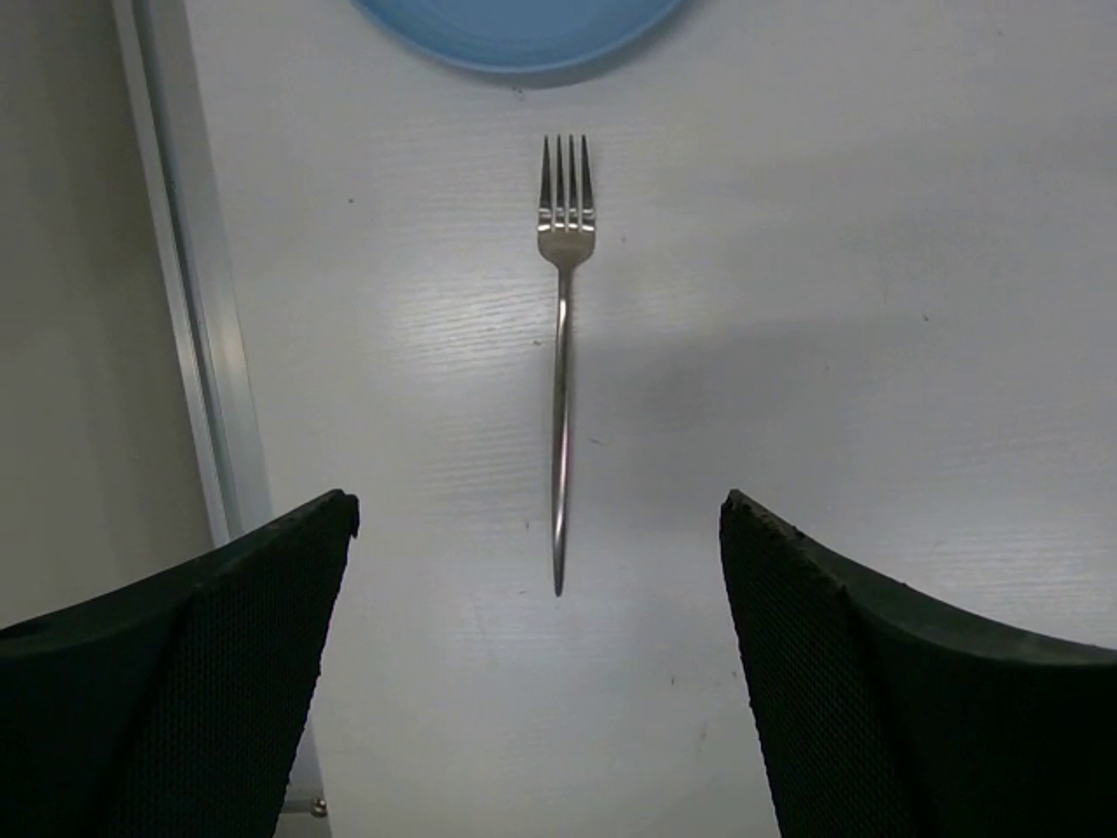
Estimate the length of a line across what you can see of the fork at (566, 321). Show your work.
Actual size ≈ 18.9 cm
Edges: (566, 154), (566, 542)
Size in pixels = 542 - 154 = 388 px
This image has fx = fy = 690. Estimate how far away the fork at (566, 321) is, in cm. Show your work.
Depth = focal length · actual size / size in pixels = 690 · 18.9 / 388 = 33.6 cm
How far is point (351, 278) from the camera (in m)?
0.338
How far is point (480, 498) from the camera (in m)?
0.352
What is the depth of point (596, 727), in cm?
36.9
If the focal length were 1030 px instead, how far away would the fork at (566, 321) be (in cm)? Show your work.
Depth = focal length · actual size / size in pixels = 1030 · 18.9 / 388 = 50.2 cm
